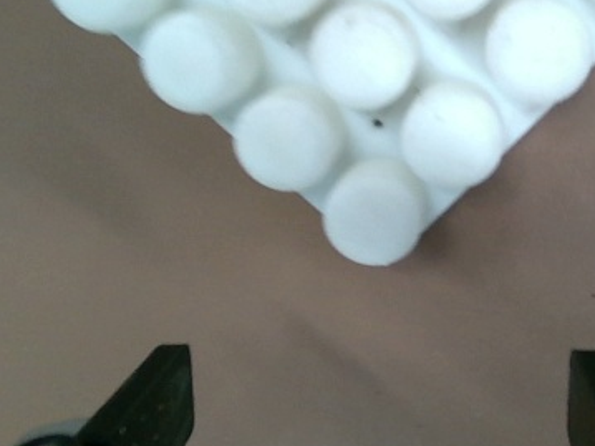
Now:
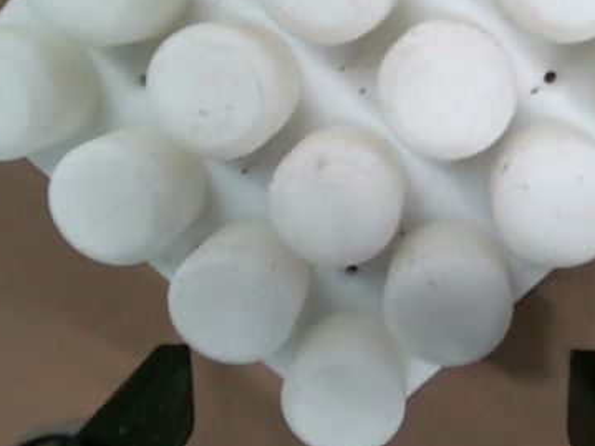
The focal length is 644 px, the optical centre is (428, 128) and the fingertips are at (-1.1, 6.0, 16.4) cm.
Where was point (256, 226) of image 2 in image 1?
[299, 86]
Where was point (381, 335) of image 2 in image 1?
[402, 171]
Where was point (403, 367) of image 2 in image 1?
[420, 196]
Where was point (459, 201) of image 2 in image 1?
[461, 62]
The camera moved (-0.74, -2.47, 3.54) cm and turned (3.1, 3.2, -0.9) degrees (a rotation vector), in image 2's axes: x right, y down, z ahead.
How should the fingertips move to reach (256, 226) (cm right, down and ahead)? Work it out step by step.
Same point in image 1: (299, 86)
Lens distortion: small
Without the rotation = (299, 86) rotated by (-3.1, -3.2, 0.9) degrees = (262, 118)
Shift in y = 118 − 226 = -108 px
Pixels from centre = 118 − 128 = -10 px
Depth = (focal length × move down − pixels from centre × move ahead) ÷ shift = (644 × (-2.47) − (-10) × 3.54) ÷ (-108) = (-1590.68 − (-35.4)) ÷ (-108) = -1555.28 ÷ (-108) = 14.4 cm
Right of the camera = (x − centre x) × depth ÷ focal length = (256 − 428) × 14.4 ÷ 644 = -3.8 cm
Down from the camera = (y − centre y) × depth ÷ focal length = (226 − 128) × 14.4 ÷ 644 = 2.2 cm
Offset = (right, down, depth) − fingertips = (-3.8, 2.2, 14.4) − (-1.1, 6.0, 16.4) = (-2.7, -3.8, -2.0) cm
If I closed now, would that point be between the fingertips? no
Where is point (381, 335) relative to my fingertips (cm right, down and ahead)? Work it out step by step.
Same point in image 1: (402, 171)
Lens distortion: small
Without the rotation = (402, 171) rotated by (-3.1, -3.2, 0.9) degrees = (365, 206)
Shift in y = 206 − 335 = -129 px
Pixels from centre = 206 − 128 = 78 px
Depth = (focal length × move down − pixels from centre × move ahead) ÷ shift = (644 × (-2.47) − 78 × 3.54) ÷ (-129) = (-1590.68 − 276.12) ÷ (-129) = -1866.8 ÷ (-129) = 14.5 cm
Right of the camera = (x − centre x) × depth ÷ focal length = (381 − 428) × 14.5 ÷ 644 = -1.1 cm
Down from the camera = (y − centre y) × depth ÷ focal length = (335 − 128) × 14.5 ÷ 644 = 4.7 cm
Offset = (right, down, depth) − fingertips = (-1.1, 4.7, 14.5) − (-1.1, 6.0, 16.4) = (0.0, -1.3, -1.9) cm
If I closed now, would that point be between the fingertips? maybe
